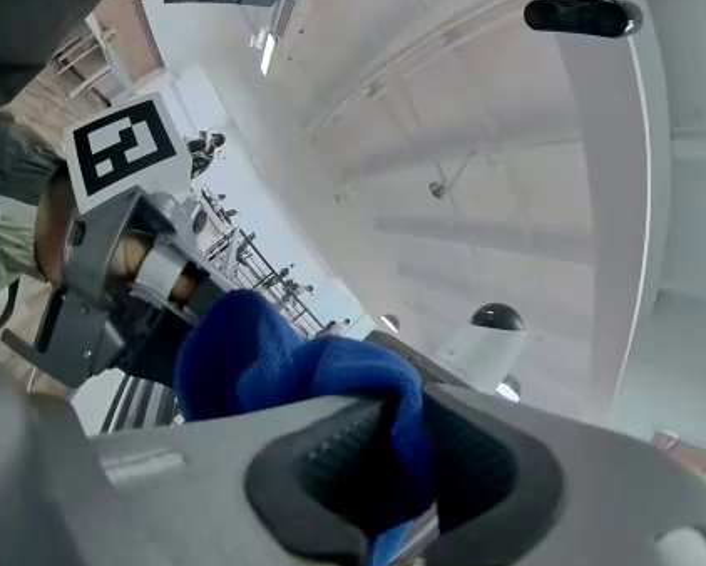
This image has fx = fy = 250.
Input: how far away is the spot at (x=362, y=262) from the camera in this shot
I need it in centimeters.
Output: approximately 542 centimeters
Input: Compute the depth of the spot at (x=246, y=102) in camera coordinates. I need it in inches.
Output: approximately 154 inches
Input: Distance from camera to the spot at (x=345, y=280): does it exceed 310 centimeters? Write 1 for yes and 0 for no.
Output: 1
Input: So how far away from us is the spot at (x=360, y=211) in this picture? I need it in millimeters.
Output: approximately 5018 millimeters
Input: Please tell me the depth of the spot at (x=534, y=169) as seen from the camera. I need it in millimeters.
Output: approximately 1884 millimeters
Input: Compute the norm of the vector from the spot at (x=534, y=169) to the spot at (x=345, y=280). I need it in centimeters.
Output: approximately 429 centimeters
